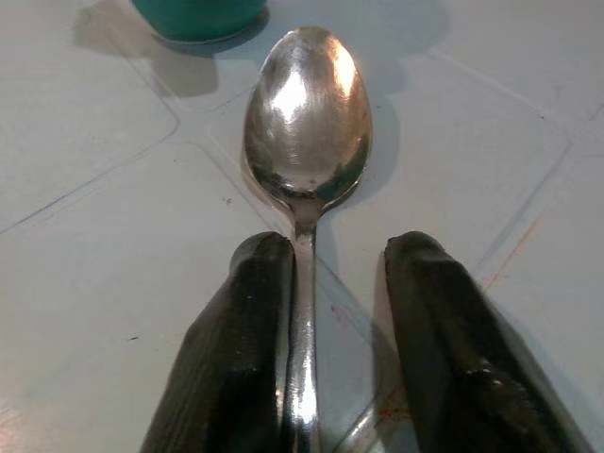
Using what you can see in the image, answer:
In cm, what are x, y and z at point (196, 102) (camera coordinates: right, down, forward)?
(-4.2, -4.6, 14.8)

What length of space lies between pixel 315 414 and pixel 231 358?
0.113 ft

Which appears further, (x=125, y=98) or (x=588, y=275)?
(x=125, y=98)

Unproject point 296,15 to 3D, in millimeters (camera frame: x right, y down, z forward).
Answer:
(-3, -98, 182)

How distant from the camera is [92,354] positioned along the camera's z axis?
0.094 metres

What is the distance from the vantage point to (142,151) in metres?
0.133

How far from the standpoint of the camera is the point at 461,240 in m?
0.113

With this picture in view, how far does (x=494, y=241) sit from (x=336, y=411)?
2.68 inches

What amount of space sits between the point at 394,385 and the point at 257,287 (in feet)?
0.137

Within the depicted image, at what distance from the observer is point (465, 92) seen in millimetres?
153

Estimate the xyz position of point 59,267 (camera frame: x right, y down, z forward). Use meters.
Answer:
(-0.069, 0.013, 0.107)

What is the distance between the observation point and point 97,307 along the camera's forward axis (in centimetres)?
10.0

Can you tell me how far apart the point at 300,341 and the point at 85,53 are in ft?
0.520

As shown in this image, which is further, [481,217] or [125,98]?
[125,98]

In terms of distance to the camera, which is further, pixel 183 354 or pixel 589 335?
pixel 589 335

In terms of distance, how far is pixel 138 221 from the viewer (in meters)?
0.116

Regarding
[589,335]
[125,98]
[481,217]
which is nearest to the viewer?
[589,335]

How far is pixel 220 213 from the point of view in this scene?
0.382 ft

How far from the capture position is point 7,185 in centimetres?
12.4

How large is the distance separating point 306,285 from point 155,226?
0.050 meters

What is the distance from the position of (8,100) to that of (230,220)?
108mm

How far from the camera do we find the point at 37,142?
0.443ft

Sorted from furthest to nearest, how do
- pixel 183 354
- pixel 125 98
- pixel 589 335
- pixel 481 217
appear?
1. pixel 125 98
2. pixel 481 217
3. pixel 589 335
4. pixel 183 354
